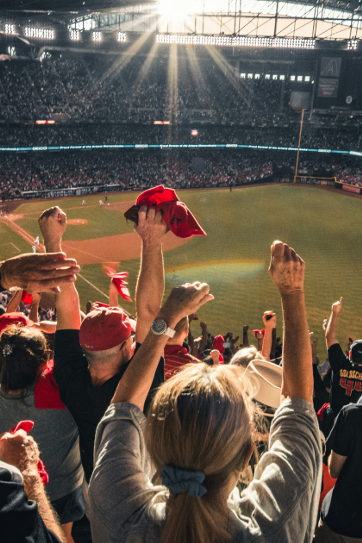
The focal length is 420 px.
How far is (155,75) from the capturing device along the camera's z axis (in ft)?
174

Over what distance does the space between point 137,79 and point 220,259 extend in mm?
37579

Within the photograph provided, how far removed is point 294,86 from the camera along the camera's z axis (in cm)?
5128

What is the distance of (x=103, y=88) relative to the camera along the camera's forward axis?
50.9 meters

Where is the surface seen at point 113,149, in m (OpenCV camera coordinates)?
(-7.93, -14.26, 49.12)

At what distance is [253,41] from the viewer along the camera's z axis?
49.7 meters

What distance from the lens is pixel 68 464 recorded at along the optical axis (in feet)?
11.3

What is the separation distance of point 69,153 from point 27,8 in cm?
1610

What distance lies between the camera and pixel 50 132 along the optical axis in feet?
151

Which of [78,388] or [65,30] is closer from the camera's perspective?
[78,388]

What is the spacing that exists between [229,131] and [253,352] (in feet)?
170

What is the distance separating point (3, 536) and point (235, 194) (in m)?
39.4

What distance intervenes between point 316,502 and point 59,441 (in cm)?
221

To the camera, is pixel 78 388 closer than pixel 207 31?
Yes

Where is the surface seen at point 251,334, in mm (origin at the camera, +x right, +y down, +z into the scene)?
(2650, 2368, 15945)

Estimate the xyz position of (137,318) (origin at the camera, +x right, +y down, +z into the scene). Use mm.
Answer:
(-315, 346, 3078)

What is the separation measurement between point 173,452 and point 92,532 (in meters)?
0.58

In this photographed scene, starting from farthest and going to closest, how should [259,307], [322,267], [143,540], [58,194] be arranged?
[58,194], [322,267], [259,307], [143,540]

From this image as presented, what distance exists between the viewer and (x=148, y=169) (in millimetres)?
47781

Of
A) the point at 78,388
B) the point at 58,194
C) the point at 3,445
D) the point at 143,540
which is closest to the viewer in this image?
the point at 143,540

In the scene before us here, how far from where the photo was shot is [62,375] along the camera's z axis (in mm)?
3012

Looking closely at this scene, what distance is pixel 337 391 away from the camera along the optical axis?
188 inches

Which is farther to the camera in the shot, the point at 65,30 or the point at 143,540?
the point at 65,30
